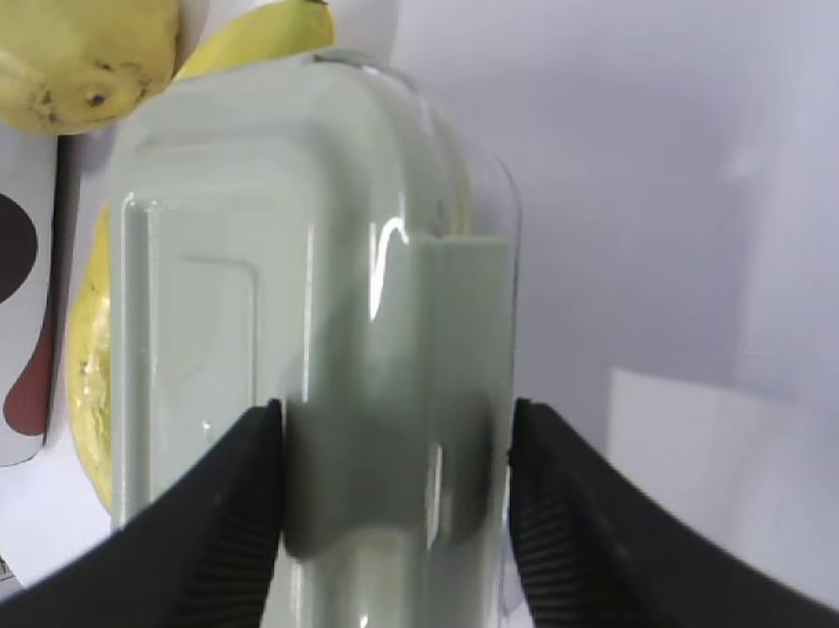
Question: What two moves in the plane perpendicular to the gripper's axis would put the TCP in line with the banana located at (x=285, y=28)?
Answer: Left: 2.6 cm; up: 6.6 cm

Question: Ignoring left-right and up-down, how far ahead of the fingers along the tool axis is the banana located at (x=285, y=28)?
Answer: 8.9 cm

